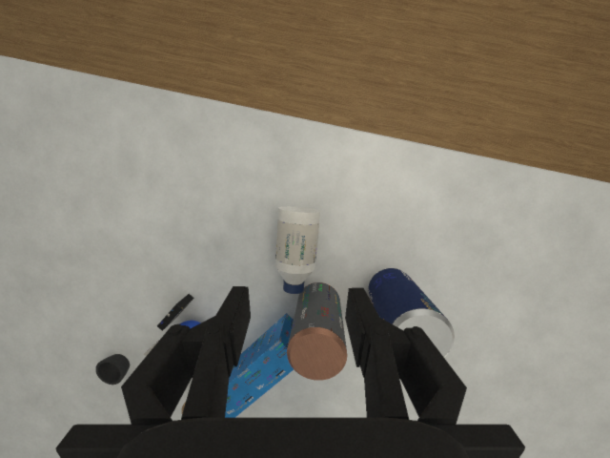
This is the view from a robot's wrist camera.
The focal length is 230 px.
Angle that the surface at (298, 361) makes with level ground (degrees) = 0
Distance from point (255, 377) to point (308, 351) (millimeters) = 132
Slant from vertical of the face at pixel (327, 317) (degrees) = 0
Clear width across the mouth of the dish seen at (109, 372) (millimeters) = 41
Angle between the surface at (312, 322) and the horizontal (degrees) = 90
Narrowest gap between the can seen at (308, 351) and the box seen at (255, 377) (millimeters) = 21
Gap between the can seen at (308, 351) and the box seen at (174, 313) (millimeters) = 173
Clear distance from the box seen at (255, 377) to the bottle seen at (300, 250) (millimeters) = 57
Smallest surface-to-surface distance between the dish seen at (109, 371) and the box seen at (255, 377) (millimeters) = 174
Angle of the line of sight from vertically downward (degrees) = 12
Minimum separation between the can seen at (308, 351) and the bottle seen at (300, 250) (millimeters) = 5
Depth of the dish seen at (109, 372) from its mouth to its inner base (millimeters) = 17
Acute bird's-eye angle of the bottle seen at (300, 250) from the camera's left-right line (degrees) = 85
